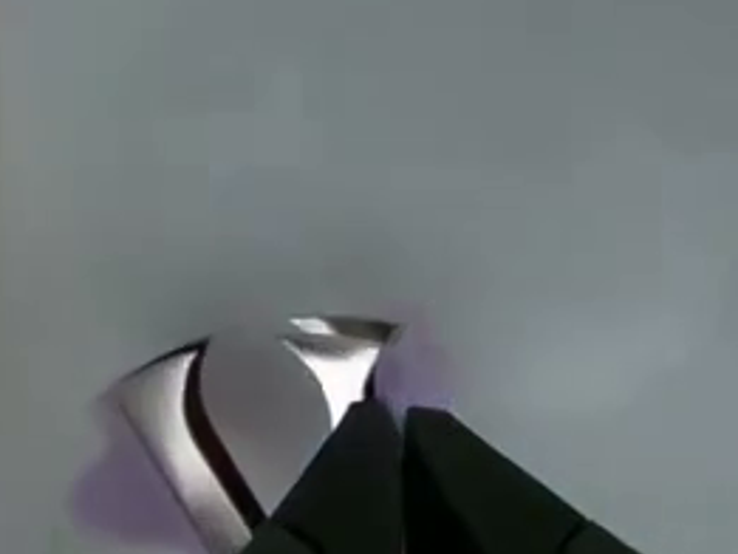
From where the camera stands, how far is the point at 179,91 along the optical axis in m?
0.124

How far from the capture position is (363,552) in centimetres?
7.0

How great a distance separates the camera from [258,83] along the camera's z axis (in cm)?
12.5

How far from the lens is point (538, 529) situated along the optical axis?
75 mm
